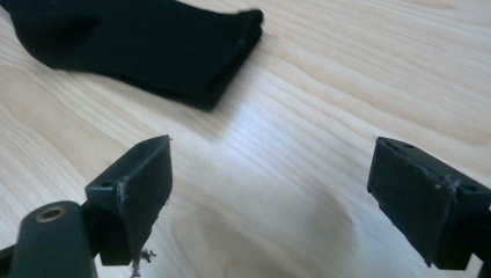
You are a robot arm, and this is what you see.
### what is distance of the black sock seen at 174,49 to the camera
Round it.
approximately 16 cm

